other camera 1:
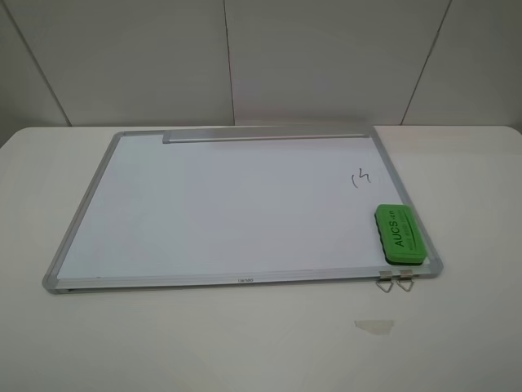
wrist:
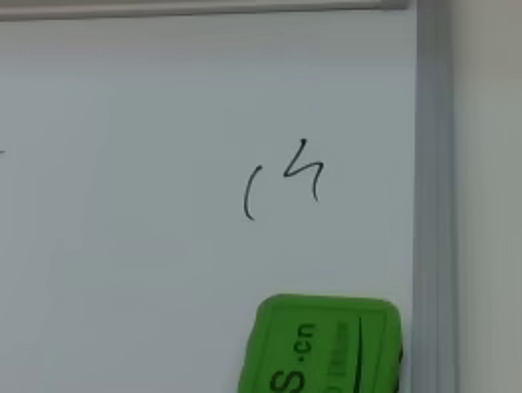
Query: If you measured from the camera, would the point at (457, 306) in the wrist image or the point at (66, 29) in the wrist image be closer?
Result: point at (457, 306) in the wrist image
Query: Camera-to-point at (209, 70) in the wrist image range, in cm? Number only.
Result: 61.9
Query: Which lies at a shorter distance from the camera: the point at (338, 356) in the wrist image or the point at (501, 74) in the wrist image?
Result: point at (338, 356) in the wrist image
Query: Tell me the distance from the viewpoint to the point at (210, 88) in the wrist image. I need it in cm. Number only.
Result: 60.9
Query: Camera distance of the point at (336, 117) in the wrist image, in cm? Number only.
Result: 58.1
